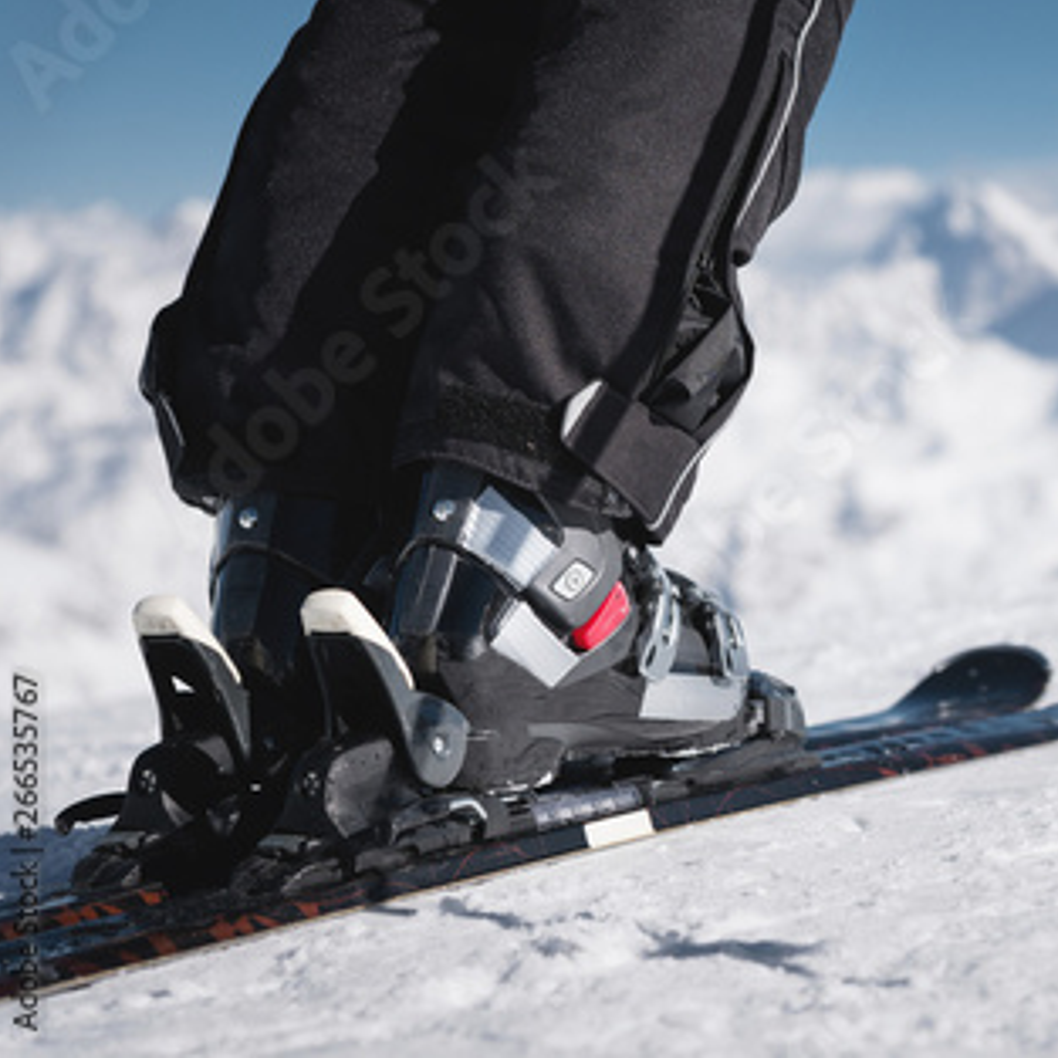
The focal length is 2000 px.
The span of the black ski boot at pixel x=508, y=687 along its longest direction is 294 mm.
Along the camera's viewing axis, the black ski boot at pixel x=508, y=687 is 1076 mm out.
